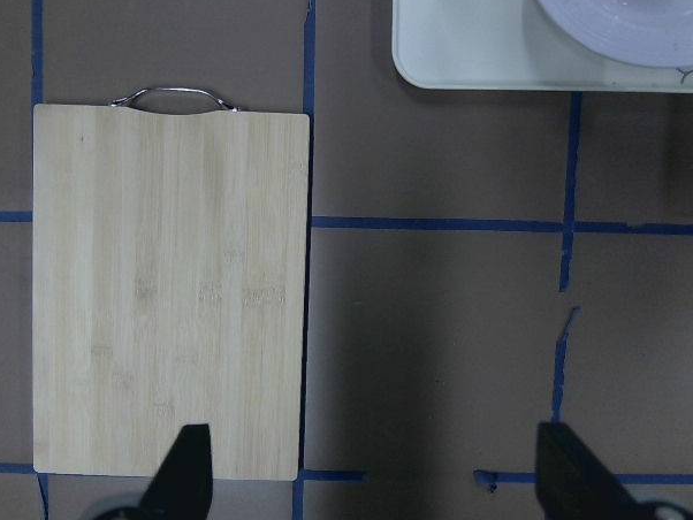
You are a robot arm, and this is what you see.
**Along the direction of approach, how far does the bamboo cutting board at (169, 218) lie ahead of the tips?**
31.1 cm

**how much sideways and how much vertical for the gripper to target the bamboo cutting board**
15.2 cm to the left and 4.7 cm up

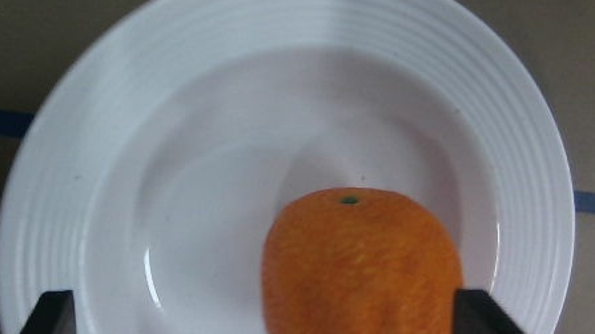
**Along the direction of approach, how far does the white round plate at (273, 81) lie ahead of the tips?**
7.5 cm

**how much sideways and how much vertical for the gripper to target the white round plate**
1.1 cm to the right and 5.1 cm up

